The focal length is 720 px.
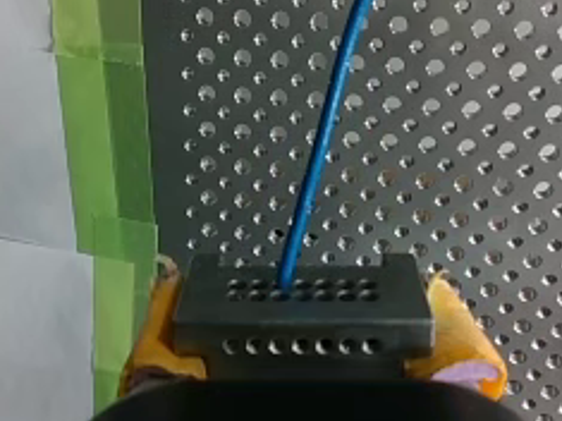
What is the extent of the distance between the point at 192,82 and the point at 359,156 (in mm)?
98

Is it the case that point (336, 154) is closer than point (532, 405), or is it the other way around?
point (336, 154)

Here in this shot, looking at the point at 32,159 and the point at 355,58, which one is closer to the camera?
the point at 355,58

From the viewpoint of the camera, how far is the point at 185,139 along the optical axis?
1.311ft

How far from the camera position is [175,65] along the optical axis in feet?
1.265

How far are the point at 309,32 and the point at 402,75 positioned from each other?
0.052 metres

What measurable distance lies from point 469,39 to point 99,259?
0.248m

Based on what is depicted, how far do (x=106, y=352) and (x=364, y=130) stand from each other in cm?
22.1

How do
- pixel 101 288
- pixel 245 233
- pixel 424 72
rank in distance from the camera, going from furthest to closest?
1. pixel 101 288
2. pixel 245 233
3. pixel 424 72

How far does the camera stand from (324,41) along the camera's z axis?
366 mm

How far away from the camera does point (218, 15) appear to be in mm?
371

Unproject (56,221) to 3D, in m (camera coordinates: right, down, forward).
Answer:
(-0.135, 0.006, 0.434)

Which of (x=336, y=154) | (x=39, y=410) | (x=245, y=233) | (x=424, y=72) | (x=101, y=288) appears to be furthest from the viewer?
(x=39, y=410)

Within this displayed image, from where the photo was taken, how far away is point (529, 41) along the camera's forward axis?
13.67 inches

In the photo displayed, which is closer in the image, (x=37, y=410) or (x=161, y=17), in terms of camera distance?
(x=161, y=17)

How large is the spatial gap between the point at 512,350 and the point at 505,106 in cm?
14.1

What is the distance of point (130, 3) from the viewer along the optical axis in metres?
0.378

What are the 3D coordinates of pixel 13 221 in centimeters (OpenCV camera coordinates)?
(-16.3, 0.7, 44.0)

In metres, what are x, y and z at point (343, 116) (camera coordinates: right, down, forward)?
(0.033, -0.050, 0.378)

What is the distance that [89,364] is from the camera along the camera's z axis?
0.468 m

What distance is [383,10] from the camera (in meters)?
0.355

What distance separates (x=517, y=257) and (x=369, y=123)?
0.355 ft

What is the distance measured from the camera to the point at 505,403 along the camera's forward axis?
42.1 centimetres
